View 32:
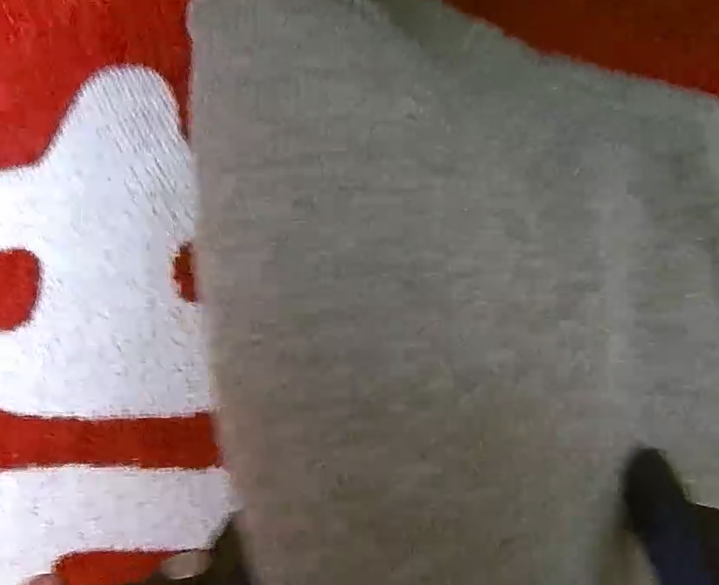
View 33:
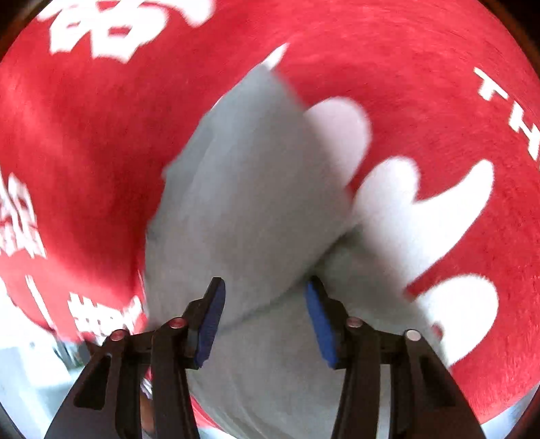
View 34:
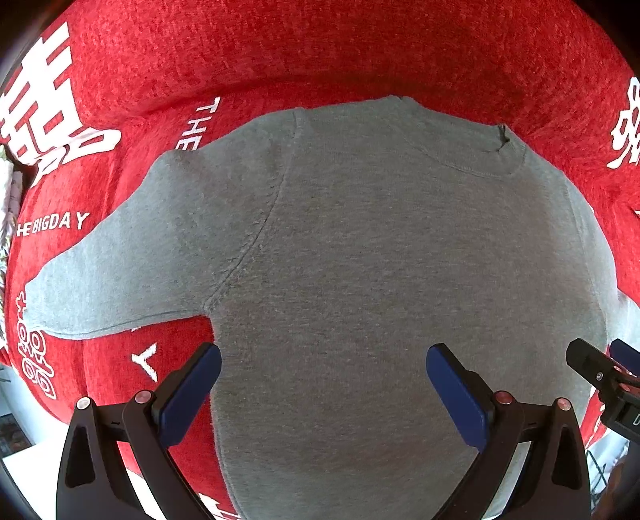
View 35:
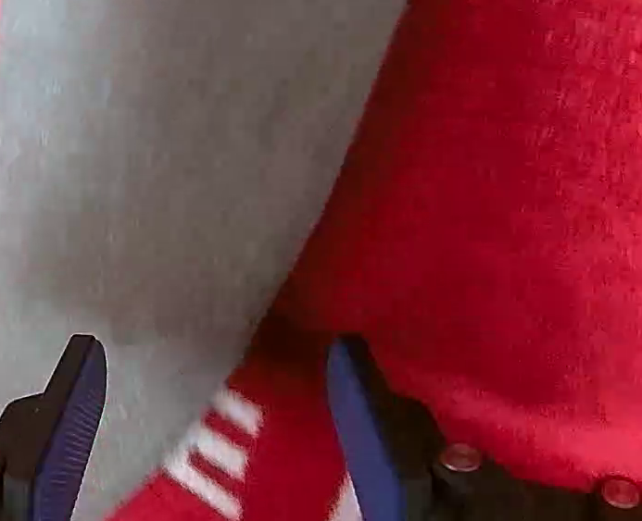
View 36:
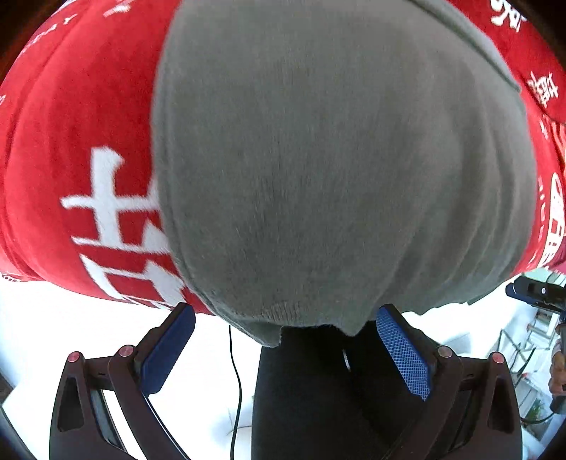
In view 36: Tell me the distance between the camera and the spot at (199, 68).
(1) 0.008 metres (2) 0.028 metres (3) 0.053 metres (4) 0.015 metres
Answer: 3
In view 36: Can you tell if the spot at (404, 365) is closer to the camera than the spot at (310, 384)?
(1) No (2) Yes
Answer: 2
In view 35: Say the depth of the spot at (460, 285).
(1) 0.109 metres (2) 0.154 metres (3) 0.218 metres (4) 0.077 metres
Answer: 1
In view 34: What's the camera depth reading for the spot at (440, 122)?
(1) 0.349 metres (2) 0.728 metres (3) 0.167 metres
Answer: 3
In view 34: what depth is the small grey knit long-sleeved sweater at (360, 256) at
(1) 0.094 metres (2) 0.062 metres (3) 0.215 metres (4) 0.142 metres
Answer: 4
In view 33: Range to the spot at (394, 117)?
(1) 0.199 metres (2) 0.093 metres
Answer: 2
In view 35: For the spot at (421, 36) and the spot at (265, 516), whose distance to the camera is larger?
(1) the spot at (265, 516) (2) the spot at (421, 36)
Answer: 1
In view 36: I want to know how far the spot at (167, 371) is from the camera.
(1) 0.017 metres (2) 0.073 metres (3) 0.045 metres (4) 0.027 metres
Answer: 2
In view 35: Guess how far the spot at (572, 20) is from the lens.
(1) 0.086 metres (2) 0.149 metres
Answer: 1
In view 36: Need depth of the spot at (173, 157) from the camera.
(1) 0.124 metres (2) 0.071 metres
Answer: 2
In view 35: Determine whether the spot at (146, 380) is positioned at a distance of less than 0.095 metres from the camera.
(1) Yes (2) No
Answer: 2
